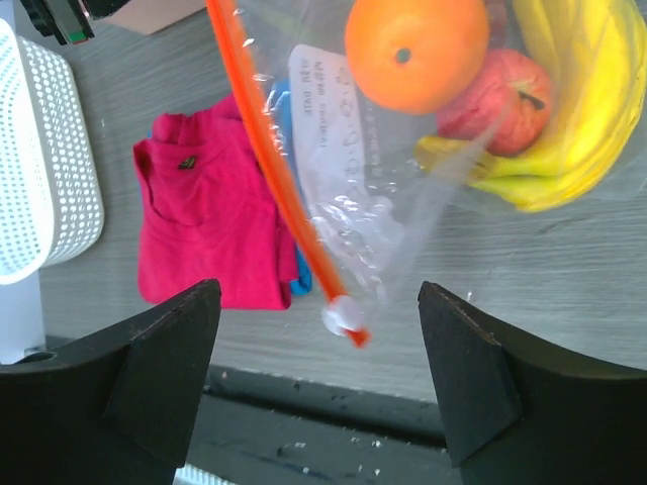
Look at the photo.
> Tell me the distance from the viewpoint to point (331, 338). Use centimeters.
39.8
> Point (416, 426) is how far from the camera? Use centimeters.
36.4
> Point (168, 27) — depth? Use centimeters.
49.0
